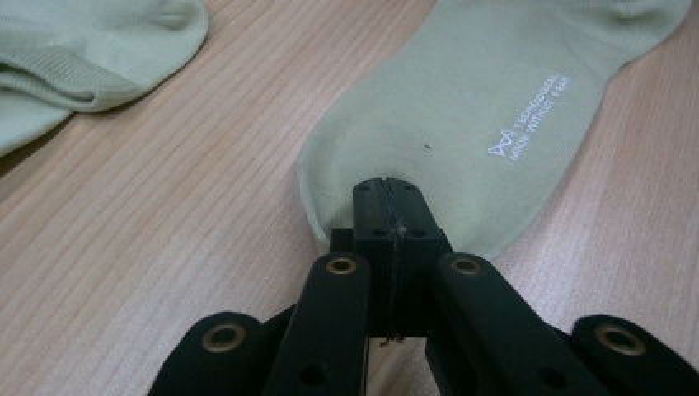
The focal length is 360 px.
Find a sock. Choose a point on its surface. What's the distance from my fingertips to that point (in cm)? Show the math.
Where the fingertips would meet: at (382, 218), depth ≈ 11.2 cm
Sock: at (464, 119), depth ≈ 11.6 cm
Forward = object depth − fingertip depth = 11.6 − 11.2 = 0.4 cm
Right of the fingertips ≈ 2.7 cm
Down from the fingertips ≈ -3.2 cm
Distance = √(forward² + right² + down²) = √(0.4² + 2.7² + (-3.2)²) = 4.2 cm
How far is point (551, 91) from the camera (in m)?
0.12
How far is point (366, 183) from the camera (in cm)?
9.8
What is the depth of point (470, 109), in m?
0.12
